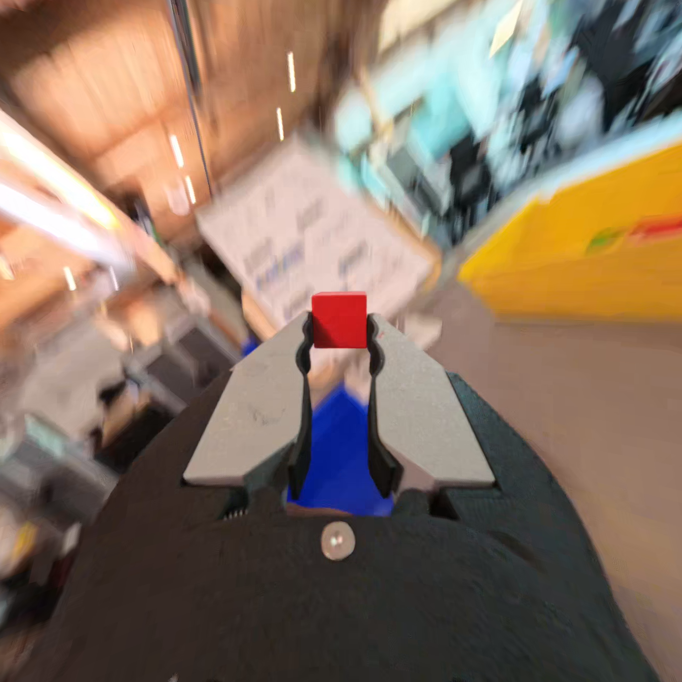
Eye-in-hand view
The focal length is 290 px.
**Question:** Out of the spot at (520, 605) and the spot at (234, 16), which one is the farther away?
**Answer:** the spot at (234, 16)

**Question:** Could you estimate how far the spot at (84, 30) is from the camera? In centimetres, please.
**Answer:** approx. 216.7 centimetres

**Question:** Not the pixel distance, the real one: how far is the spot at (616, 560) from the spot at (21, 193)? In centimetres, please.
**Answer:** approx. 347.0 centimetres

**Question:** How far off is the spot at (21, 193) from whoever took this picture? In centimetres, please.
**Answer:** approx. 214.8 centimetres

**Question:** For the log: distance between the spot at (234, 16) and the spot at (84, 30)? In centimetres, please.
**Answer:** approx. 180.8 centimetres

**Question:** The spot at (403, 138) is how far from the spot at (520, 605)? In centimetres, please.
**Answer:** approx. 126.0 centimetres

**Question:** Identify the one closer to the camera: the spot at (403, 138) or the spot at (616, 560).
**Answer:** the spot at (616, 560)

